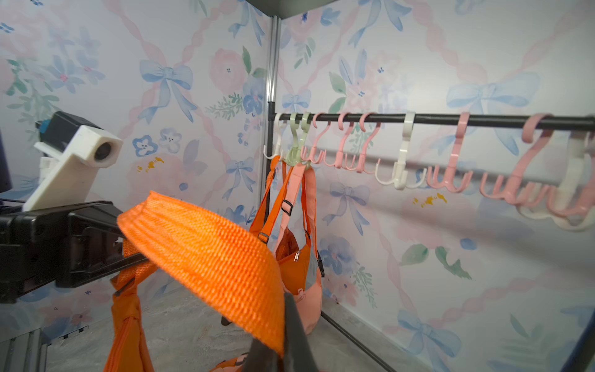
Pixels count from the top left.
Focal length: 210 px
Query: What's the camera's distance to the bag at [125, 321] in centimeters?
Result: As far as I can tell, the bag at [125, 321] is 23.6 centimetres from the camera.
Query: i need the depth for the strap at [209, 257]
[centimeters]
Result: The strap at [209, 257] appears at a camera distance of 7.0 centimetres.
Query: Give me the range from the camera to point [114, 298]. [centimeters]
Result: The picture puts point [114, 298] at a depth of 23.6 centimetres.
